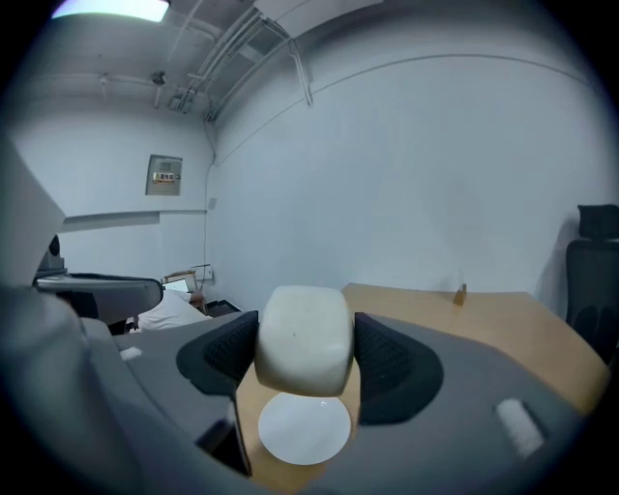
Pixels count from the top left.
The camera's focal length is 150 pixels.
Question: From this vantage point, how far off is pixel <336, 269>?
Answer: 84.0 cm.

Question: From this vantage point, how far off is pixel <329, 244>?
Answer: 84.6 cm.

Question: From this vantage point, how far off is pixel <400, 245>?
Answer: 62.6 cm.

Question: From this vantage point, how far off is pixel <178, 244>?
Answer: 145.4 cm.

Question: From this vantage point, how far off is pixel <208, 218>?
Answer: 173.2 cm.

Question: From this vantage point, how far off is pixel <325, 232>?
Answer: 85.4 cm.

